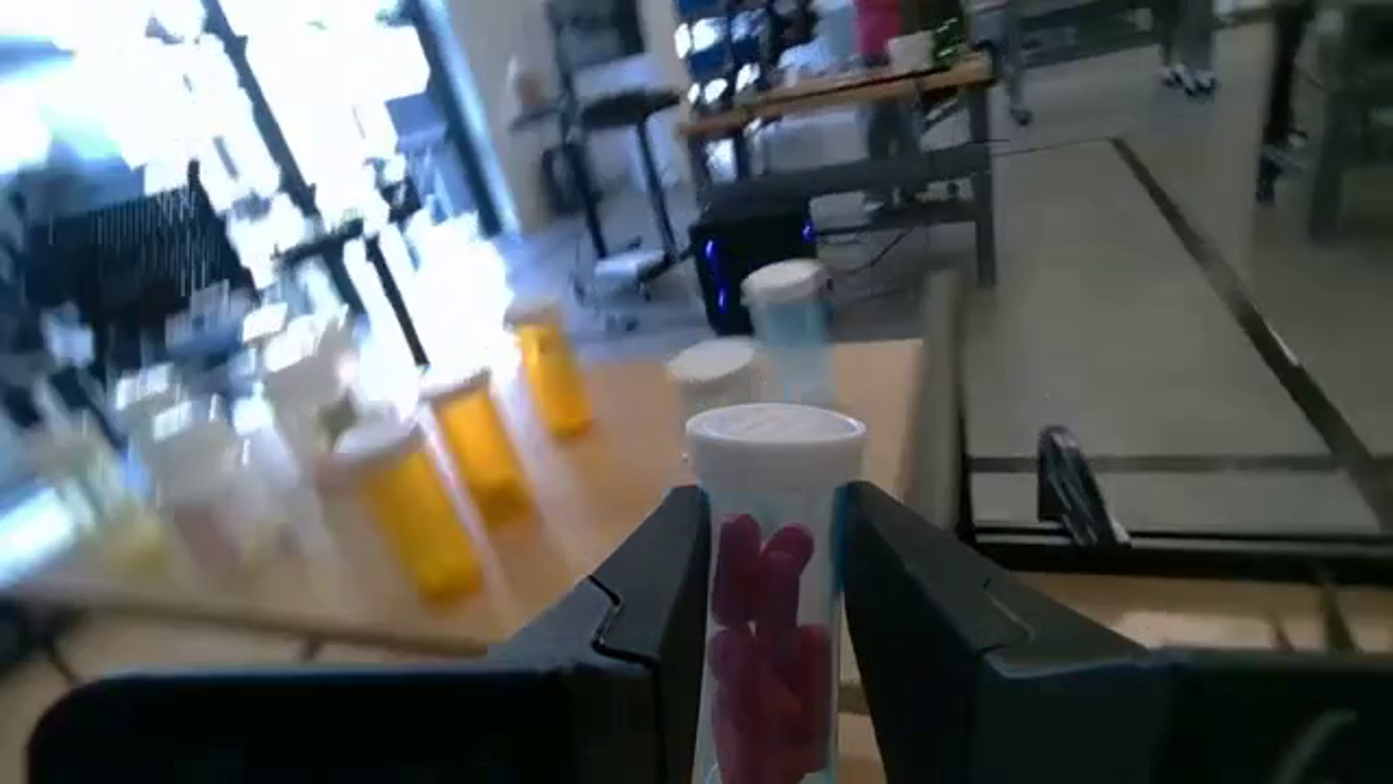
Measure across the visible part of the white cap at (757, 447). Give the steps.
Physical size: about 2.4 cm
Edges: (688, 447), (863, 447)
Size in pixels = 863 - 688 = 175 px
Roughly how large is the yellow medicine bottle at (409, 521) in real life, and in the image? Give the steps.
Physical size: about 6.4 cm
Edges: (367, 423), (444, 601)
Size in pixels = sqrt((444 - 367)^2 + (601 - 423)^2) = 194 px
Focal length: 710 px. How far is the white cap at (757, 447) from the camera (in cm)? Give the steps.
Distance from the camera = focal length * physical size / size in pixels = 710 * 2.4 / 175 = 9.7 cm
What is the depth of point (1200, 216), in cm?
305.3
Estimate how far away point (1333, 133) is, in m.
2.49
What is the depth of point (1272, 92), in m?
2.85
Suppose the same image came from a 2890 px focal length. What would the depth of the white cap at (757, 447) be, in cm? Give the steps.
Distance from the camera = focal length * physical size / size in pixels = 2890 * 2.4 / 175 = 39.6 cm
